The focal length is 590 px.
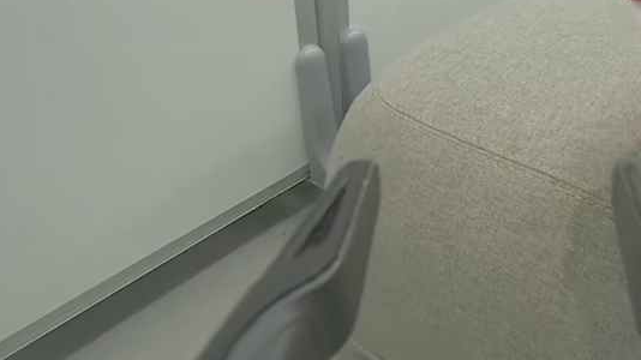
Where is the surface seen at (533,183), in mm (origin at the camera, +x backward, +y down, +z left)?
(-324, 3, -122)

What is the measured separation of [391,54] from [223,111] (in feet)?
0.849

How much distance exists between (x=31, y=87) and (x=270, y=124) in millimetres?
251

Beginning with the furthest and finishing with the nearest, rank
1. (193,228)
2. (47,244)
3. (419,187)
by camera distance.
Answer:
(193,228) > (47,244) > (419,187)

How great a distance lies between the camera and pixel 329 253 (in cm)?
9.0

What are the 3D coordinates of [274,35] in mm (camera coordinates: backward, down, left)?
(-660, -156, 47)

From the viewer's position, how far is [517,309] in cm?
33.5

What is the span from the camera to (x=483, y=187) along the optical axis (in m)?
0.344

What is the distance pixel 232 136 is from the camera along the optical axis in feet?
2.223

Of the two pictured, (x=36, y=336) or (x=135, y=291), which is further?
(x=135, y=291)

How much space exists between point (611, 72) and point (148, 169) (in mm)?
447

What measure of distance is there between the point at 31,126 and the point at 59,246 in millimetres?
118

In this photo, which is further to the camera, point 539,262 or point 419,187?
point 419,187

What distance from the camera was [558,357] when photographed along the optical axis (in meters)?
0.324

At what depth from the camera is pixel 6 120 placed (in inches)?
20.45

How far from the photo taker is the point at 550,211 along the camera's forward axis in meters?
0.315

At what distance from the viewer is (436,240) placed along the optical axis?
369 millimetres

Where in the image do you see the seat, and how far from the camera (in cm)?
(550, 95), 35.1 cm
